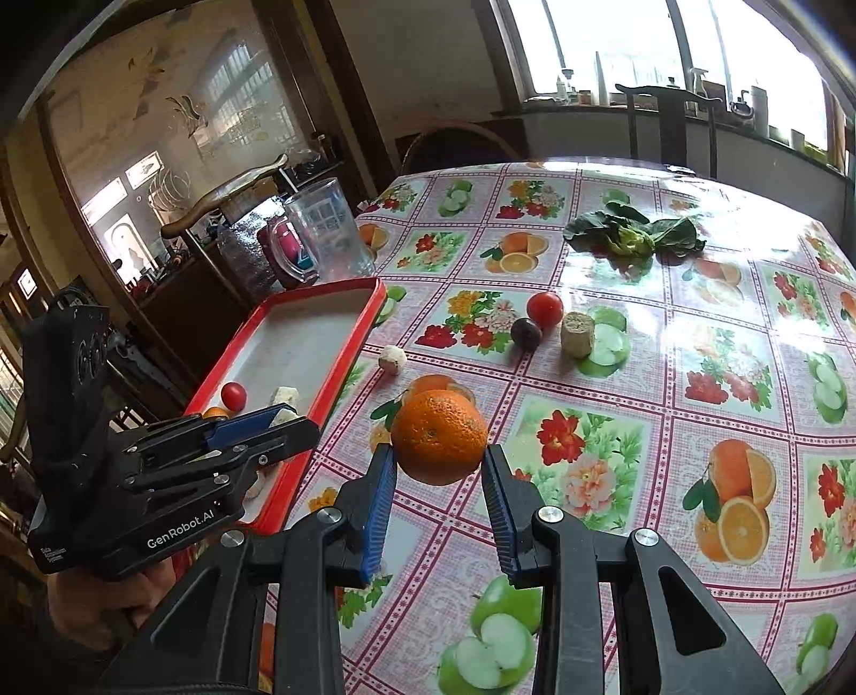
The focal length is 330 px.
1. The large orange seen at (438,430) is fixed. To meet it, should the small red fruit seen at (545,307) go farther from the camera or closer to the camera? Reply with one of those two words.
closer
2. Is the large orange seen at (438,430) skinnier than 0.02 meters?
no
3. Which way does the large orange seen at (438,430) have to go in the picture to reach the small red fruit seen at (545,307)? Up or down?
up
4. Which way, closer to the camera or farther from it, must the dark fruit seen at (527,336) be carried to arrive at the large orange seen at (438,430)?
closer
